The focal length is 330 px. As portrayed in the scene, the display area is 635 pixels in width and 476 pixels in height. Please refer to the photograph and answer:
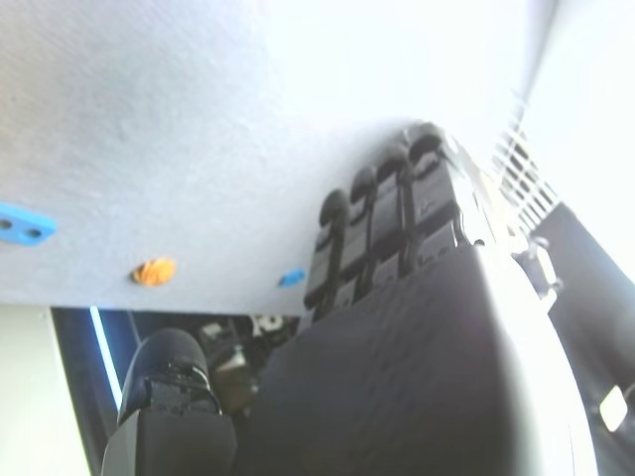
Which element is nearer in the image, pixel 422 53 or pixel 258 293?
pixel 422 53

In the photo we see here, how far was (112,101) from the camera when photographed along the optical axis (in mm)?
200

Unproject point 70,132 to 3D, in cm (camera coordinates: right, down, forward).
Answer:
(-16.9, -7.6, 20.2)

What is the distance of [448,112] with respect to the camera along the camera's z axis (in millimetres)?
429

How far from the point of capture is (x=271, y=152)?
1.032ft

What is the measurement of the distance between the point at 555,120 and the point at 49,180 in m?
0.60

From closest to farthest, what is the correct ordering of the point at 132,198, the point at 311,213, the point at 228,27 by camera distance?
the point at 228,27 → the point at 132,198 → the point at 311,213

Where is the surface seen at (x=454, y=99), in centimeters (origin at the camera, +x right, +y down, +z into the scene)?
(14.5, -19.3, 41.0)

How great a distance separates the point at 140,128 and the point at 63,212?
0.310 ft

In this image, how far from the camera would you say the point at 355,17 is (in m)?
0.24

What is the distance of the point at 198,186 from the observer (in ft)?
0.99

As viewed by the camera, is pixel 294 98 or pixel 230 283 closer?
pixel 294 98

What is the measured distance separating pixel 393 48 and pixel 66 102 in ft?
0.82

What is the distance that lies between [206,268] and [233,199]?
0.442ft

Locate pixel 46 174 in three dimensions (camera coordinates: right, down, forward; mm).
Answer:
(-197, -53, 215)

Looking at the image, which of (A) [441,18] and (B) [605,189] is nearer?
(A) [441,18]

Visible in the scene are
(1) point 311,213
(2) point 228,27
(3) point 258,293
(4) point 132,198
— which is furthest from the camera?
(3) point 258,293

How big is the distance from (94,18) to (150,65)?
0.04 metres

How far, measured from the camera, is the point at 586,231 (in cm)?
58.5

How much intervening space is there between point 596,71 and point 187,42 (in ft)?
1.46

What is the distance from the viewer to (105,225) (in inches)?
11.06

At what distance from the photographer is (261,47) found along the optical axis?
22.4 centimetres

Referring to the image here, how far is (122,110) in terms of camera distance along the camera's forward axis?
0.21m
